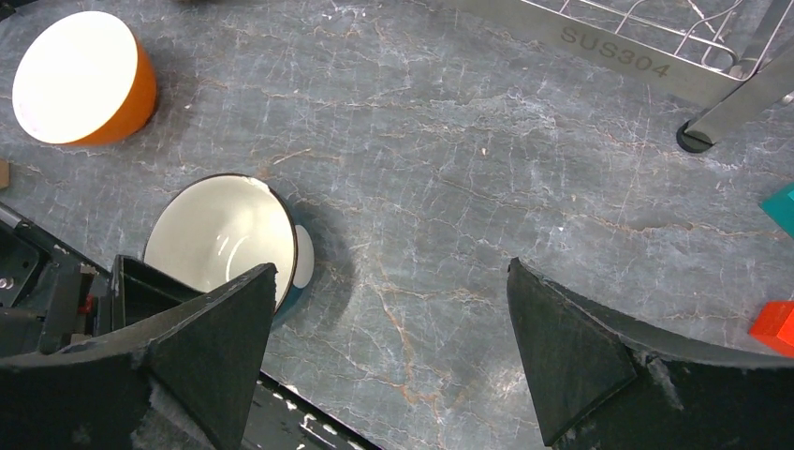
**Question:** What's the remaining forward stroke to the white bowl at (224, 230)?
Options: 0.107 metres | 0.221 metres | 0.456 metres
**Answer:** 0.107 metres

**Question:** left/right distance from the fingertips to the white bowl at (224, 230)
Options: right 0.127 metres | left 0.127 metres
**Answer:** left 0.127 metres

